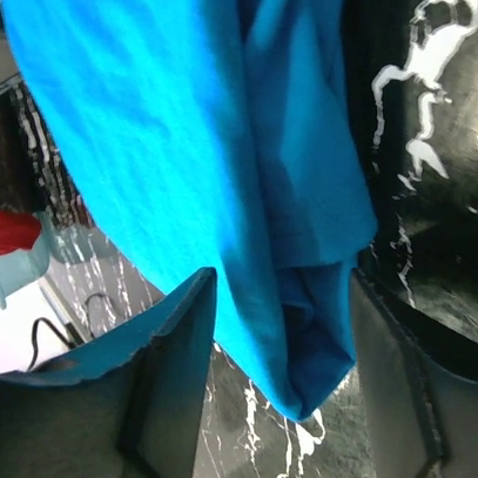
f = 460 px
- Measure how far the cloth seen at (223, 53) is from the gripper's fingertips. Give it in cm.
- approximately 7.1 centimeters
